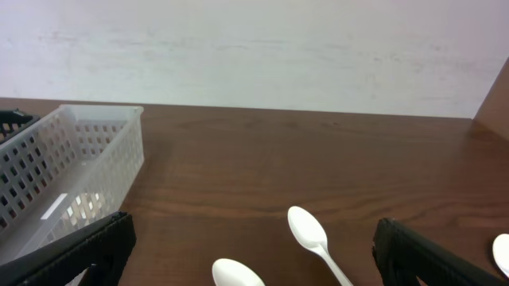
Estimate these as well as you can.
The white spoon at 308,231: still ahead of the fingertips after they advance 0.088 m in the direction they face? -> Yes.
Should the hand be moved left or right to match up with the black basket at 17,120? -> Left, judging by the image.
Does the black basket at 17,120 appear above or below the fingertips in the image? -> The black basket at 17,120 appears above the fingertips in the image.
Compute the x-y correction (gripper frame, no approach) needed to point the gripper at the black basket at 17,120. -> The gripper should go 12.8 in left and 1.9 in down.
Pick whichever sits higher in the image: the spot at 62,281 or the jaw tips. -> In the image, the jaw tips appear higher than the spot at 62,281.
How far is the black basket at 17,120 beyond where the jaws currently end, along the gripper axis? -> I'd say 10.1 in.
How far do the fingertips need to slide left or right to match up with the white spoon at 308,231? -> Best guess: 2.5 in right.
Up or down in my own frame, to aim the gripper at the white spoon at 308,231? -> In the tool frame, the vertical direction toward the white spoon at 308,231 is down.
